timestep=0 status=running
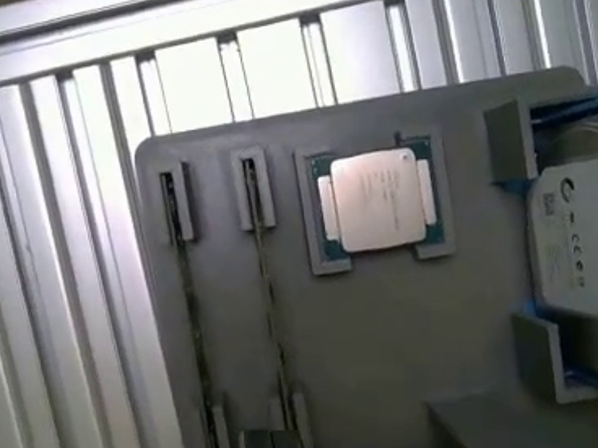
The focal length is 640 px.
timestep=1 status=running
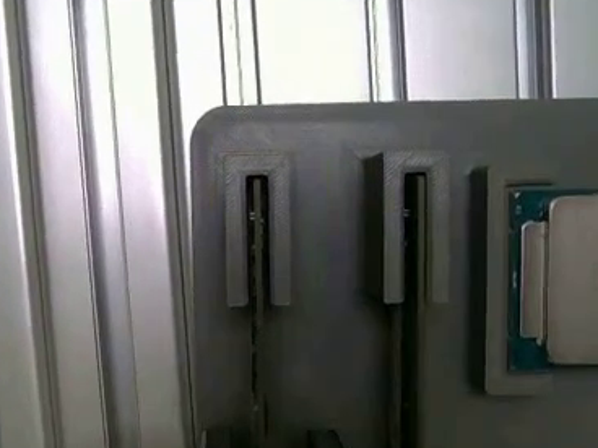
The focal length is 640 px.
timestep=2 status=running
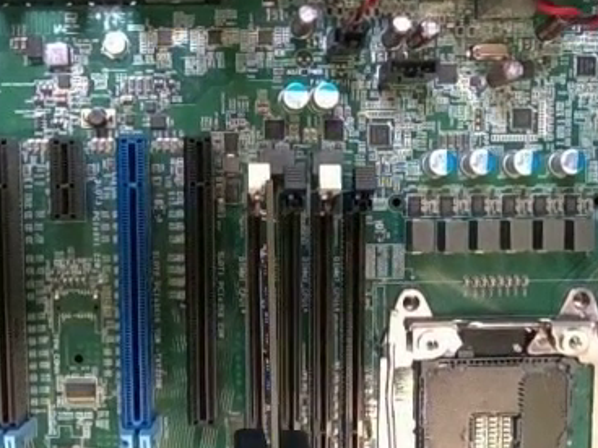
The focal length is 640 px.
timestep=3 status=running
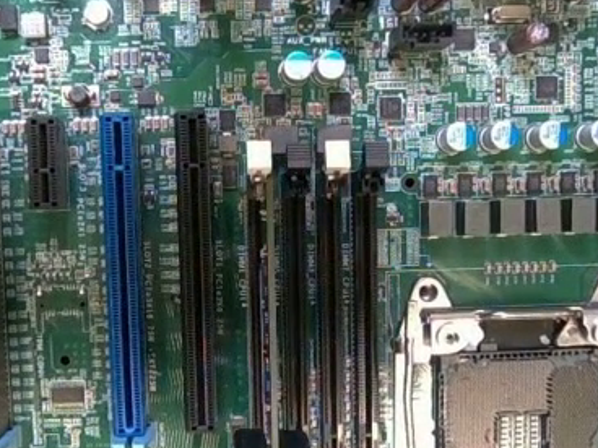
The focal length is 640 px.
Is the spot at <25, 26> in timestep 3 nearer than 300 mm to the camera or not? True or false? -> true
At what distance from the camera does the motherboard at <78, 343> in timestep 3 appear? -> roughly 180 mm
